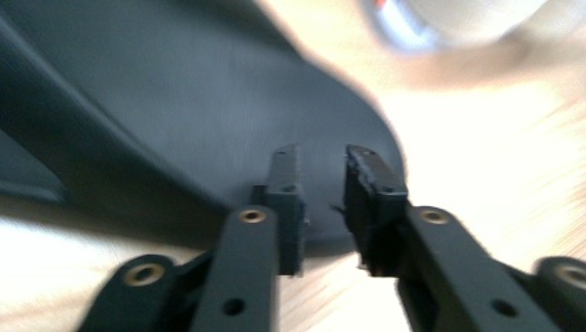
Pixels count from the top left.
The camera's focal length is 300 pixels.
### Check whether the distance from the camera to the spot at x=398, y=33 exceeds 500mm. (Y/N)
N.

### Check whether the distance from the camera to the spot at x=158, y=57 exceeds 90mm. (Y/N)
Y.

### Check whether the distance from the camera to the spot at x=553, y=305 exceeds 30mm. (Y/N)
Y.

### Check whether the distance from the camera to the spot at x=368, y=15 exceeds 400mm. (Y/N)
N.

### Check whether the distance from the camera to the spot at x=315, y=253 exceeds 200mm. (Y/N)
N.

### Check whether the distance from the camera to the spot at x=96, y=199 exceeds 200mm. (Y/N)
N.

